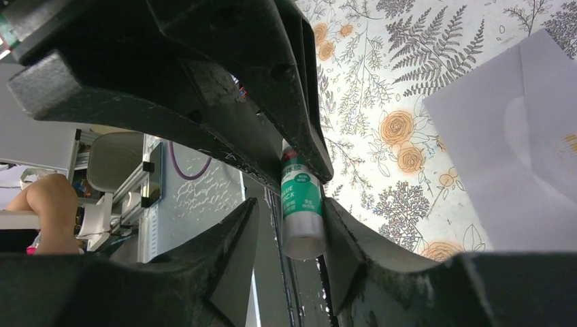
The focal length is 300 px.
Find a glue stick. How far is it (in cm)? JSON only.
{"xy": [303, 228], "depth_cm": 12.2}
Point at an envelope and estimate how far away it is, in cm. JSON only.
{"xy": [503, 112], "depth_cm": 25.6}
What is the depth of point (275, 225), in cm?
42.3
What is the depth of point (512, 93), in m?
0.254
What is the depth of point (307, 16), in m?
0.480
